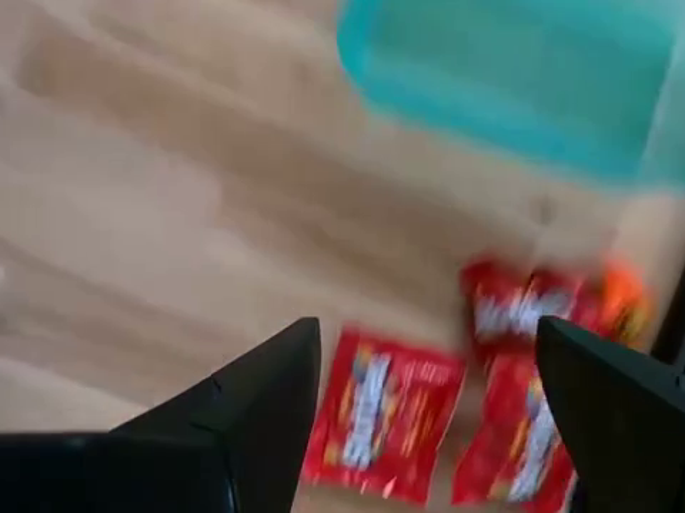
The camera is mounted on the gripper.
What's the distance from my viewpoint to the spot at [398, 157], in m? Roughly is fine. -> Maybe 0.25 m.
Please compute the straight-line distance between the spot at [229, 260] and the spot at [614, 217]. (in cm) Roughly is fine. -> Best guess: 22 cm.
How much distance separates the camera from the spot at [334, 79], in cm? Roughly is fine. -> Roughly 25 cm.
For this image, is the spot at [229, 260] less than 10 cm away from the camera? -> nope
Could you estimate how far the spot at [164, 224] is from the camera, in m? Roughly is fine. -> Somewhere near 0.25 m.
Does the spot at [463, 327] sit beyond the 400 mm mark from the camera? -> nope
